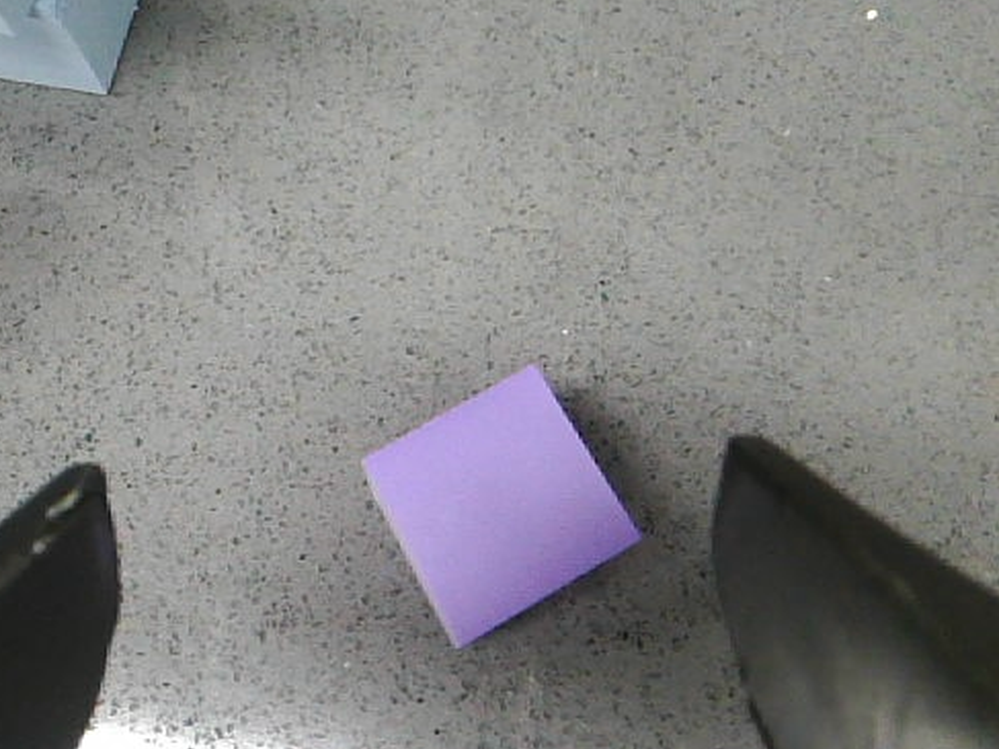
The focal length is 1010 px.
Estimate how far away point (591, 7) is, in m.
0.427
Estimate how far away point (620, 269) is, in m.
0.385
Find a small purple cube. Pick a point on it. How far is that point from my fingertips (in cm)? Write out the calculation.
Where the fingertips would meet: at (431, 528), depth ≈ 11.7 cm
Small purple cube: at (501, 509), depth ≈ 29.4 cm
Ahead = object depth - fingertip depth = 29.4 - 11.7 = 17.7 cm
Right of the fingertips ≈ 2.5 cm
Down from the fingertips ≈ 4.3 cm
Distance = √(ahead² + right² + down²) = √(17.7² + 2.5² + 4.3²) = 18.4 cm
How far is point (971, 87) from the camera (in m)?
0.411
